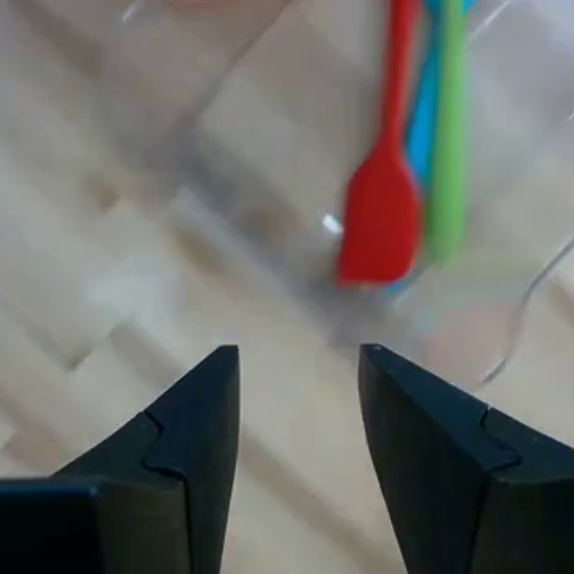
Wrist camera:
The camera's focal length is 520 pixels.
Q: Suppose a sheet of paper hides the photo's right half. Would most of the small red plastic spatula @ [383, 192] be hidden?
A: yes
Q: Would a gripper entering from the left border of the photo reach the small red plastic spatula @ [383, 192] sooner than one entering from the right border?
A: no
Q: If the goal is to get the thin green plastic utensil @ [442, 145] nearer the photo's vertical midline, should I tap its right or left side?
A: right
